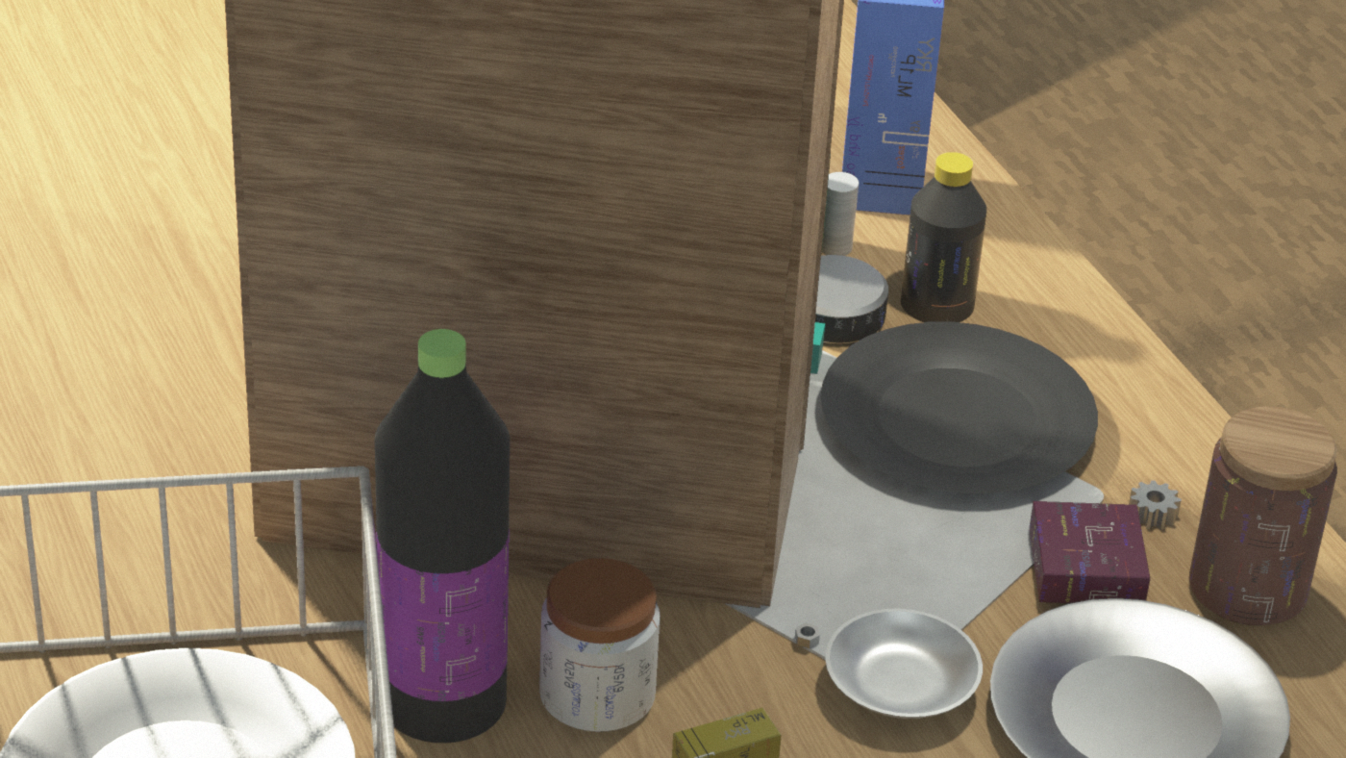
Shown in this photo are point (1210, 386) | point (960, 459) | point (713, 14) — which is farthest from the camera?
point (1210, 386)

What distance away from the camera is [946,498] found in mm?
2273

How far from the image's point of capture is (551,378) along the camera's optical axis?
206.7cm

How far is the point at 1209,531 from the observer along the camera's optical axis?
215.2 centimetres

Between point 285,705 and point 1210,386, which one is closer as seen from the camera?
point 285,705

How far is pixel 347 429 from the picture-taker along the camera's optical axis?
2.123 metres

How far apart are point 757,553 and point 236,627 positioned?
1.228 feet

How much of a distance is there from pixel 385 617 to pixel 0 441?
1.446 feet

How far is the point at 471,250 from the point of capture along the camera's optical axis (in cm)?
201.1

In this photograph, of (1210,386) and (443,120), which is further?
(1210,386)

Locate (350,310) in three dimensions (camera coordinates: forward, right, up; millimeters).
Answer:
(2057, -223, 47)

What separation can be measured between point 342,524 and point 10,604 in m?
0.244

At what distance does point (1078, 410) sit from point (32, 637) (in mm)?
823

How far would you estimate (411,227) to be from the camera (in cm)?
200.7

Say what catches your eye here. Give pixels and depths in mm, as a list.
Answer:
- plate (1135,686): 2115 mm
- gear (1156,504): 2256 mm

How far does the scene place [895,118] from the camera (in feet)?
8.269

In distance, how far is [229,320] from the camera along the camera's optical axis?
241.6 cm

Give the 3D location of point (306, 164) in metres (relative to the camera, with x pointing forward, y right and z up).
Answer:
(1.989, -0.245, 0.143)
